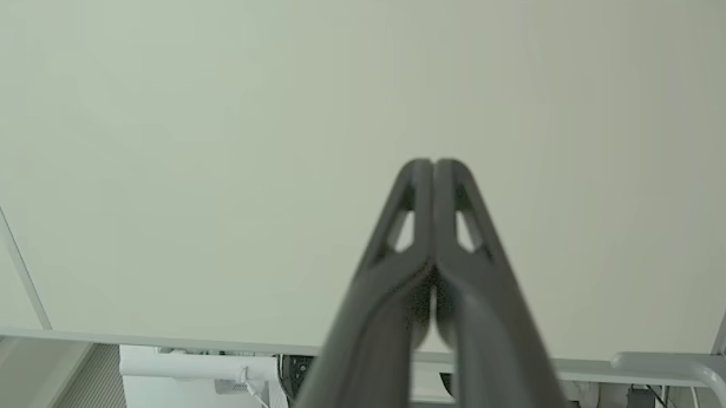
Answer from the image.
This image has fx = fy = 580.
Please report the distance between the lens and the surface at (660, 349).
Options: 26.5cm | 13.9cm | 95.9cm | 50.4cm
Answer: 95.9cm
Which one is closer to the lens, the surface at (128, 58) or the surface at (189, 224), in this image?
Options: the surface at (128, 58) | the surface at (189, 224)
Answer: the surface at (128, 58)
farther from camera: the surface at (721, 140) than the surface at (647, 249)?
Options: Yes | No
Answer: No
In the actual world, the surface at (616, 171) is how far from the surface at (189, 224)?
Options: 64.1cm | 134.3cm
Answer: 64.1cm
What's the depth to the surface at (678, 224)?
Options: 80.7cm | 148.1cm | 272.0cm
Answer: 80.7cm
distance camera the surface at (616, 171)
Options: 77.0cm | 113.1cm
Answer: 77.0cm
Find the real distance, not the image one, between the surface at (678, 224) and the surface at (647, 249).
Options: 6.1cm | 24.3cm | 48.6cm | 12.1cm
Answer: 6.1cm
The surface at (660, 349) to the surface at (721, 140), how far?
Options: 161.4cm | 319.2cm | 41.3cm | 81.7cm
Answer: 41.3cm
